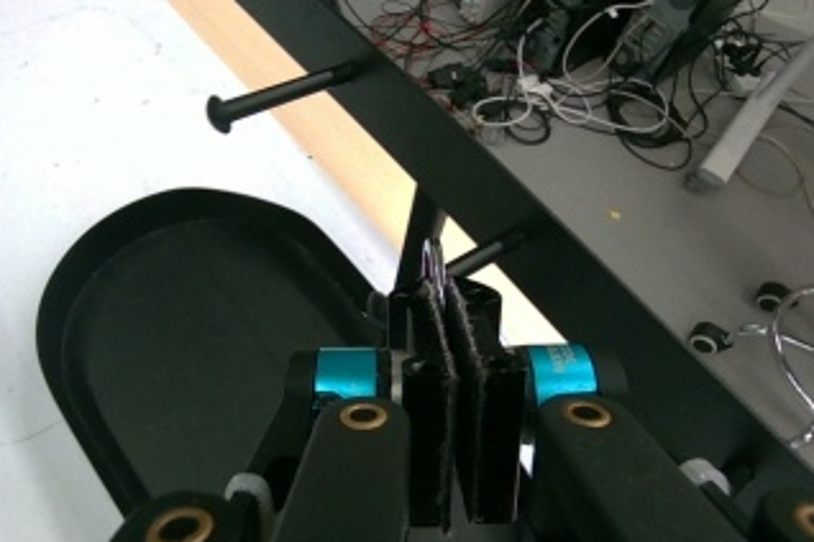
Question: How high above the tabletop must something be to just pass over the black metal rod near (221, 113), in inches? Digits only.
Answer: 7.4

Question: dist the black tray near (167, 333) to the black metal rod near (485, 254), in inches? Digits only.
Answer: 8.7

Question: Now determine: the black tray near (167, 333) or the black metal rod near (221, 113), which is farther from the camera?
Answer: black tray

